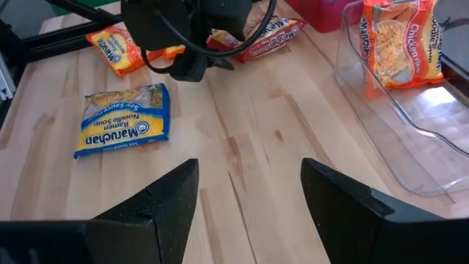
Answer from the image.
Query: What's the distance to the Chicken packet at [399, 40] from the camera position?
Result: That's 32.8 cm.
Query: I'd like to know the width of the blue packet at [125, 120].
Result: Close to 13.4 cm.
